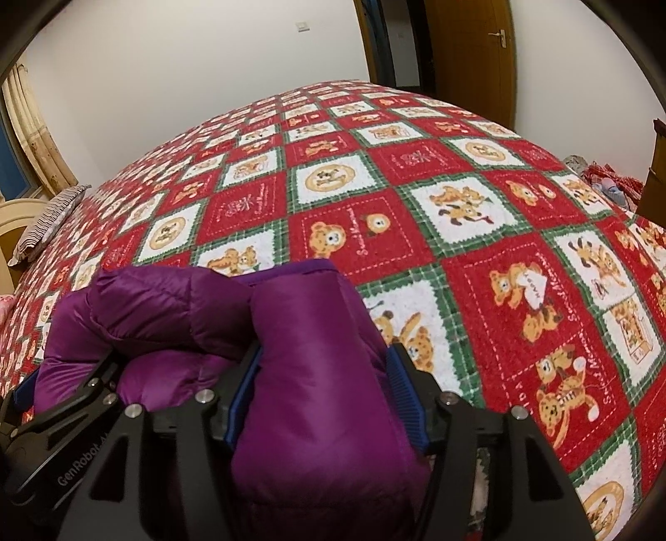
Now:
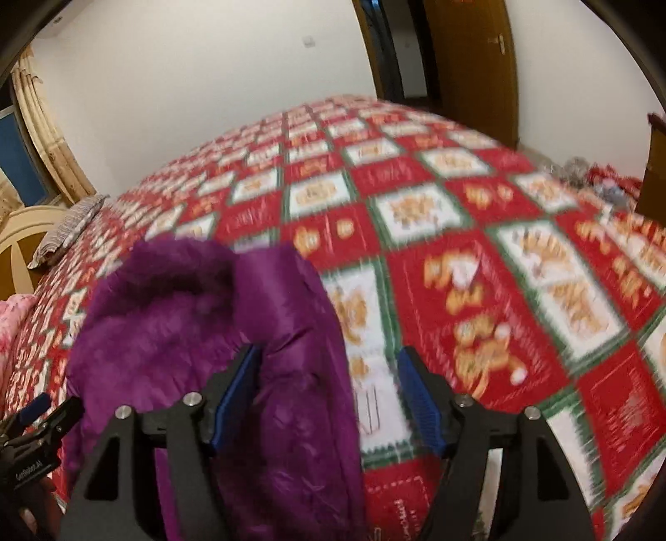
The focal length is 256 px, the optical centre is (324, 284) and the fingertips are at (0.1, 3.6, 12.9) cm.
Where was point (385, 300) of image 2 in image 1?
[453, 328]
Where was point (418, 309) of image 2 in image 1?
[493, 340]
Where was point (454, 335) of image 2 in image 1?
[536, 372]
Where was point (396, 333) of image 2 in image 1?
[472, 373]
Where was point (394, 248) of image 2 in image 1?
[449, 252]
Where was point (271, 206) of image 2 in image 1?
[273, 192]
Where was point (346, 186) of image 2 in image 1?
[367, 170]
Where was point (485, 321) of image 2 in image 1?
[564, 353]
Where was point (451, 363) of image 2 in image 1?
[535, 407]
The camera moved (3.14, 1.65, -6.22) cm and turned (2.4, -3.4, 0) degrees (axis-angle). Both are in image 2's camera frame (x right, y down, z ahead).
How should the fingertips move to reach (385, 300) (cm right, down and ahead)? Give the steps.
Same point in image 1: (453, 328)
Lens distortion: too large to triangulate
Estimated depth ≈ 17.8 cm
Right of the camera = (x − centre x) × depth ÷ focal length = (385 − 324) × 17.8 ÷ 256 = 4.2 cm
Down from the camera = (y − centre y) × depth ÷ focal length = (300 − 284) × 17.8 ÷ 256 = 1.1 cm
From the fingertips = (right, down, depth) − fingertips = (4.2, 1.1, 17.8) − (0.1, 3.6, 12.9) = (4.1, -2.5, 4.9) cm
Is that point where the fingertips would close? no
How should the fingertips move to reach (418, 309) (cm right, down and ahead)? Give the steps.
Same point in image 1: (493, 340)
Lens distortion: too large to triangulate
Estimated depth ≈ 16.5 cm
Right of the camera ≈ 6.3 cm
Down from the camera ≈ 1.7 cm
From the fingertips = (right, down, depth) − fingertips = (6.3, 1.7, 16.5) − (0.1, 3.6, 12.9) = (6.2, -1.9, 3.6) cm
Is that point where the fingertips would close? no
